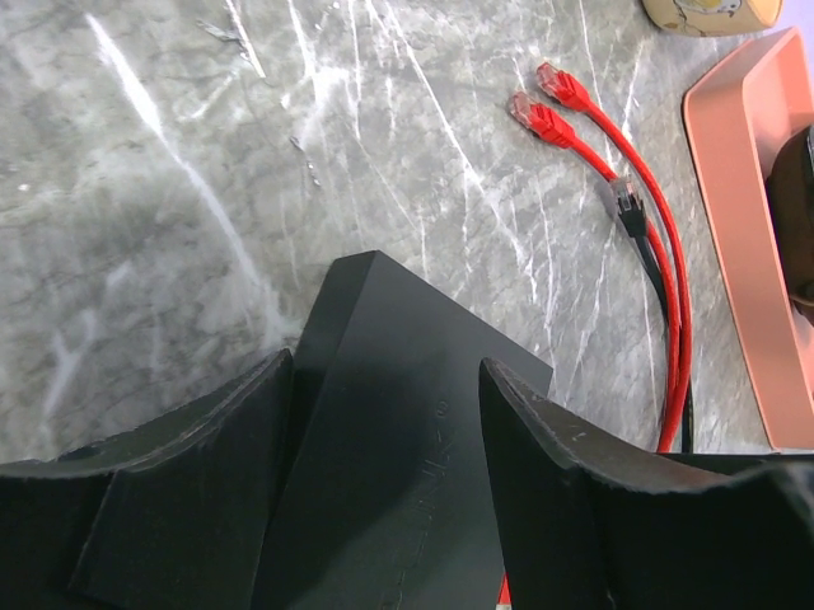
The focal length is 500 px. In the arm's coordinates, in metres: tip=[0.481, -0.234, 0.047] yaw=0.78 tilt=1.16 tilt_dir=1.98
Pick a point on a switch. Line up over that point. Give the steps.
Switch: pixel (394, 432)
Going straight down, the gripper lands at: (385, 367)
Gap right in the image ~ 0.004 m
Gap up in the image ~ -0.019 m
Image right, in the arm's axes = (cos(yaw), sin(yaw)) = (cos(0.78), sin(0.78)) = (0.711, 0.703)
Image up, in the arm's axes = (-sin(yaw), cos(yaw)) = (-0.703, 0.711)
Move = gap right * image right + gap up * image up = 0.004 * (0.711, 0.703) + (-0.019) * (-0.703, 0.711) = (0.016, -0.011) m
Target = tip + move = (0.481, -0.234) + (0.016, -0.011) = (0.497, -0.245) m
Distance to move = sqrt(0.016**2 + (-0.011)**2) = 0.019 m
Lined up before moving (within 0.02 m)? 0.019 < 0.02, so yes
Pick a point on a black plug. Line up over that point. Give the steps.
Black plug: pixel (623, 201)
Going straight down, the gripper lands at: (385, 367)
Gap right in the image ~ 0.177 m
Gap up in the image ~ 0.099 m
Image right, in the arm's axes = (cos(yaw), sin(yaw)) = (cos(0.78), sin(0.78)) = (0.711, 0.703)
Image up, in the arm's axes = (-sin(yaw), cos(yaw)) = (-0.703, 0.711)
Move = gap right * image right + gap up * image up = 0.177 * (0.711, 0.703) + 0.099 * (-0.703, 0.711) = (0.056, 0.195) m
Target = tip + move = (0.481, -0.234) + (0.056, 0.195) = (0.537, -0.039) m
Distance to move = sqrt(0.056**2 + 0.195**2) = 0.203 m
Lined up before moving (within 0.02 m)? 0.203 >= 0.02, so no
